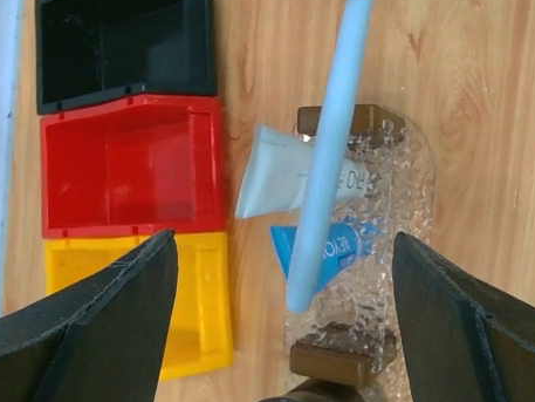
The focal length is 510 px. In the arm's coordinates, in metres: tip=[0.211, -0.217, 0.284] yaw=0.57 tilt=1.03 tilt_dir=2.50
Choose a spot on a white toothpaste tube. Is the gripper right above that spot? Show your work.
White toothpaste tube: at (274, 179)
Spot straight below the gripper: (297, 242)
Offset right in the image ≈ -0.066 m
Offset up in the image ≈ 0.025 m
Image right, in the arm's axes = (cos(yaw), sin(yaw)) = (cos(0.57), sin(0.57)) = (0.842, 0.540)
Image up, in the arm's axes = (-sin(yaw), cos(yaw)) = (-0.540, 0.842)
Move = offset right × image right + offset up × image up = -0.066 × (0.842, 0.540) + 0.025 × (-0.540, 0.842) = (-0.069, -0.015) m
Goal = tip + move = (0.211, -0.217) + (-0.069, -0.015) = (0.142, -0.232) m
Distance to move = √((-0.069)² + (-0.015)²) = 0.071 m
Lined up (within 0.02 m)? 0.071 ≥ 0.02, so no
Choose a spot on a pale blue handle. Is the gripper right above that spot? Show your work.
Pale blue handle: at (350, 45)
Spot straight below the gripper: (297, 242)
Offset right in the image ≈ 0.019 m
Offset up in the image ≈ 0.057 m
Image right, in the arm's axes = (cos(yaw), sin(yaw)) = (cos(0.57), sin(0.57)) = (0.842, 0.540)
Image up, in the arm's axes = (-sin(yaw), cos(yaw)) = (-0.540, 0.842)
Move = offset right × image right + offset up × image up = 0.019 × (0.842, 0.540) + 0.057 × (-0.540, 0.842) = (-0.015, 0.058) m
Goal = tip + move = (0.211, -0.217) + (-0.015, 0.058) = (0.196, -0.159) m
Distance to move = √((-0.015)² + 0.058²) = 0.060 m
Lined up (within 0.02 m)? 0.060 ≥ 0.02, so no
